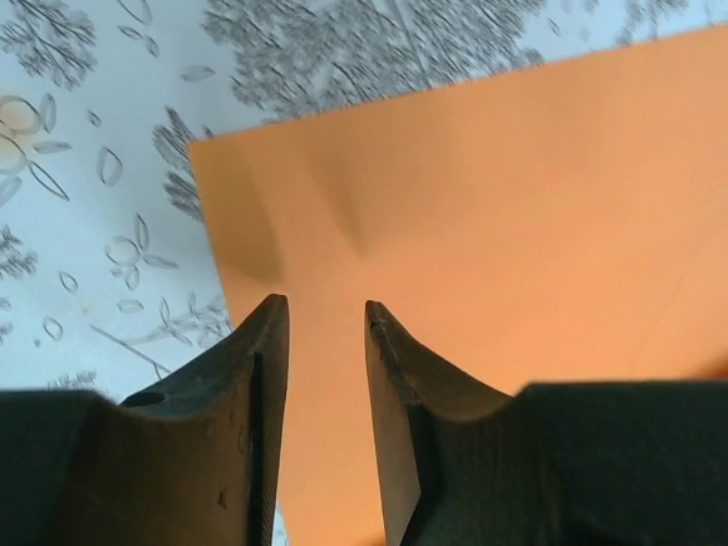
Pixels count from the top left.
Q: lateral offset of the orange paper @ <534, 214> from the end effector's fingertips.
82 millimetres to the right
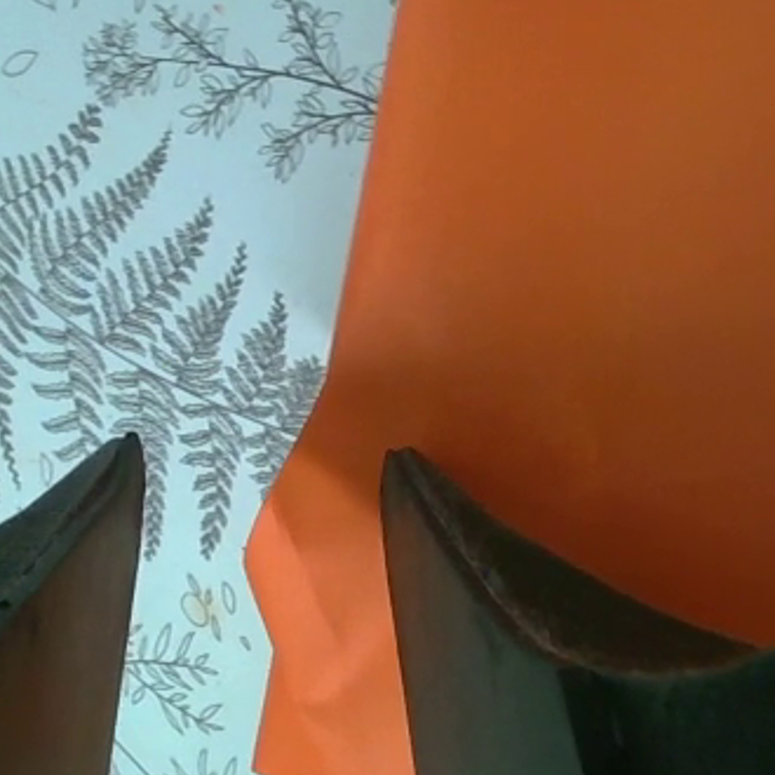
Q: lateral offset of the orange paper @ <679, 292> from the end effector's fingertips.
57 millimetres to the right
